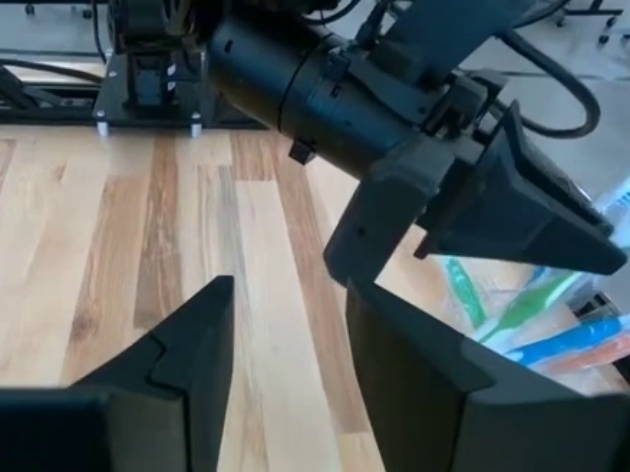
fingertips to the toothbrush near (x=497, y=330), full move in tool frame pls
Answer:
0.132 m to the right, 0.099 m down and 0.128 m forward from the fingertips.
